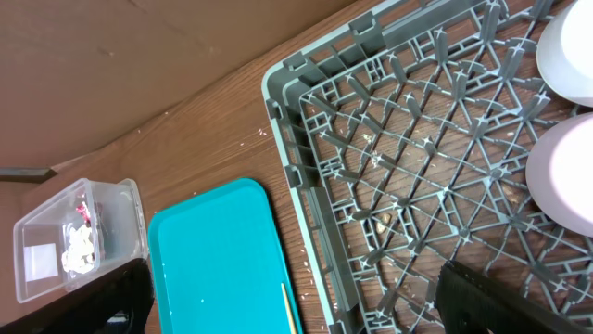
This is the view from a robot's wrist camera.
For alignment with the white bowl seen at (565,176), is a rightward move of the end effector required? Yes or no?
Yes
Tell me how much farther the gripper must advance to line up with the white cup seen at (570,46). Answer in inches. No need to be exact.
~9 inches
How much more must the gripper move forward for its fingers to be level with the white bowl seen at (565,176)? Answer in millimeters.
~160 millimeters
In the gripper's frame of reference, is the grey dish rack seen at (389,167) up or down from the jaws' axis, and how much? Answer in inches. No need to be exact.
4 inches down
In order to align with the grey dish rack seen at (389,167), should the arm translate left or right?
Right
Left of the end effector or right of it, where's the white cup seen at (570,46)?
Right
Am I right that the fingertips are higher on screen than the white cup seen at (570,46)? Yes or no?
No
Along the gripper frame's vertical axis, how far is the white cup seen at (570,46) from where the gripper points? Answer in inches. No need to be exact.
2 inches up
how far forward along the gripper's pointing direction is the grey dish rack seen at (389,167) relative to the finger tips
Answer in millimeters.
~298 millimeters
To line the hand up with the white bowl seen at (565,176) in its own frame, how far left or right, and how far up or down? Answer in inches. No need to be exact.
9 inches right / 2 inches down
